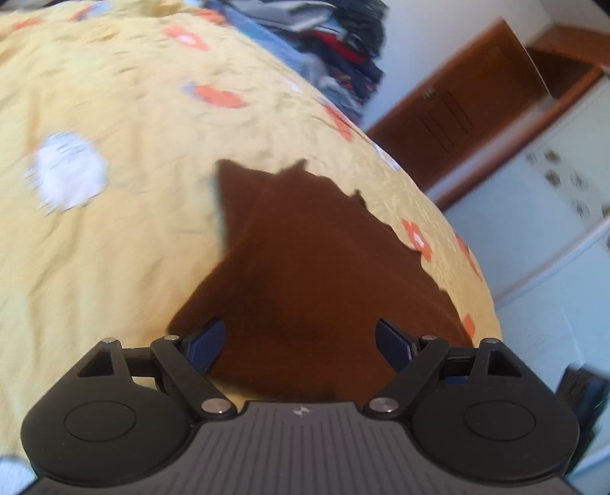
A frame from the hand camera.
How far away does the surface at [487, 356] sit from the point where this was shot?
77 mm or so.
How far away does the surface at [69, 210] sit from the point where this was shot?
129 mm or so.
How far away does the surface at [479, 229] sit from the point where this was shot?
1313 mm or so.
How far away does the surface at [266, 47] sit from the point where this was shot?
760 mm or so.
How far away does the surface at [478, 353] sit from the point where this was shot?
80 mm or so.
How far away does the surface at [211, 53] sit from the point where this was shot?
394 mm or so.
